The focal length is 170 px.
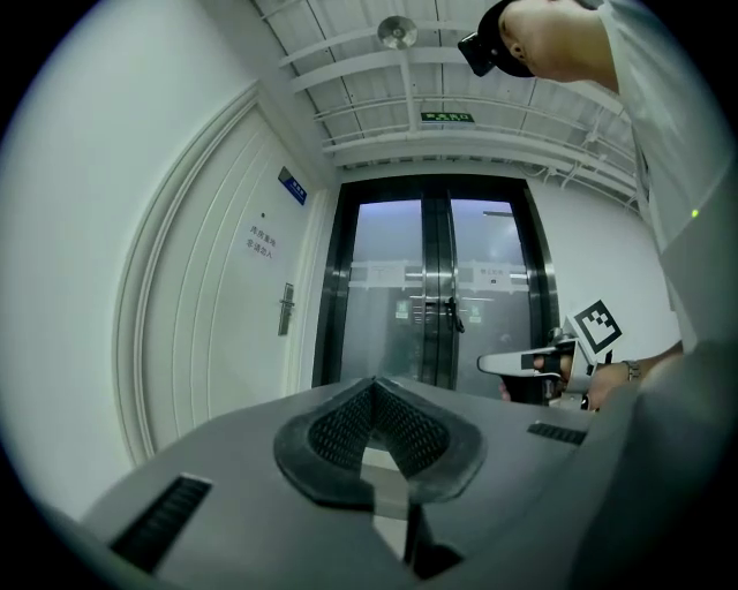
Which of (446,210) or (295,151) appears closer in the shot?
(295,151)

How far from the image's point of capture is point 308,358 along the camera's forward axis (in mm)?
1244

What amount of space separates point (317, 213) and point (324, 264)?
422 mm

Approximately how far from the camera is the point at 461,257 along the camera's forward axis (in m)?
1.301

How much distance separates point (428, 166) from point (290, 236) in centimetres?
147.0

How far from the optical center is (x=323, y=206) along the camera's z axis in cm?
132.0

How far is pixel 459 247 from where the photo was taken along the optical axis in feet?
4.345

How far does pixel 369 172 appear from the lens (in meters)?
1.619

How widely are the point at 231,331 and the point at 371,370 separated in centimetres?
100.7

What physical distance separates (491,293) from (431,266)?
1.690 feet

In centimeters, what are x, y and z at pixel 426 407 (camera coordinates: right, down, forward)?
(2.6, 5.2, 6.9)

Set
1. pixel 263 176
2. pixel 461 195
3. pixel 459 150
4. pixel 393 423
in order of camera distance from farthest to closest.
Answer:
pixel 461 195 > pixel 459 150 > pixel 263 176 > pixel 393 423

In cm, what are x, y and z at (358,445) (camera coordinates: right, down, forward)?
(-0.7, 8.7, 8.1)

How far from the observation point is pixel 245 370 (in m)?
0.747

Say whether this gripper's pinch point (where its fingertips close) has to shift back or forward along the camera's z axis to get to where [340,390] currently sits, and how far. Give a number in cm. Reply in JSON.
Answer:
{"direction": "back", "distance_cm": 2.0}

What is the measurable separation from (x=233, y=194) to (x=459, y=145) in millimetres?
1690

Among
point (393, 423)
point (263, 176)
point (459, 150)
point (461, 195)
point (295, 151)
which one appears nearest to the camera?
point (393, 423)

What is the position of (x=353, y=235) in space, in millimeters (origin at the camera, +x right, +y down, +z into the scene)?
(-158, -554, 1611)

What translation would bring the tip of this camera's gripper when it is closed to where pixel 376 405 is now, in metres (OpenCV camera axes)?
(-0.004, 0.015, -0.014)

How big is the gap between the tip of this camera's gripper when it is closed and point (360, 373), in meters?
1.351

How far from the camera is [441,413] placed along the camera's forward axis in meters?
0.063

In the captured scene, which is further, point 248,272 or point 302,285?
point 302,285

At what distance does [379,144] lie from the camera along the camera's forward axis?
1.264 meters

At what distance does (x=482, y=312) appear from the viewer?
116.8cm

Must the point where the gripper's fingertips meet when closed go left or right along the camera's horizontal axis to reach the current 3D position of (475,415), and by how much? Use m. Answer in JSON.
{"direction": "right", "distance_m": 0.037}

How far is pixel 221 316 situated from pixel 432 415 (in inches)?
35.60
